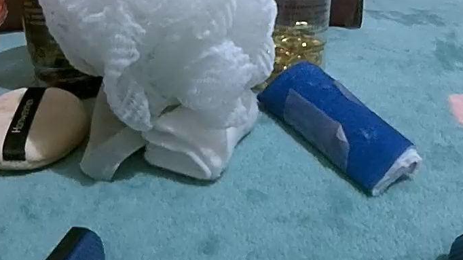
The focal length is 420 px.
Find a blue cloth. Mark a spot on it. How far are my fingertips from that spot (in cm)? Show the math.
Where the fingertips would meet: at (279, 231), depth ~ 12.9 cm
Blue cloth: at (303, 97), depth ~ 16.9 cm
Forward = object depth - fingertip depth = 16.9 - 12.9 = 4.0 cm
Right of the fingertips ~ 1.0 cm
Down from the fingertips ~ -4.4 cm
Total distance = sqrt(forward**2 + right**2 + down**2) = sqrt(4.0**2 + 1.0**2 + (-4.4)**2) = 6.0 cm
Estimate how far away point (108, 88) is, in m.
0.12
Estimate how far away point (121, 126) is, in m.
0.14
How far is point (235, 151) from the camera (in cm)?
15.8
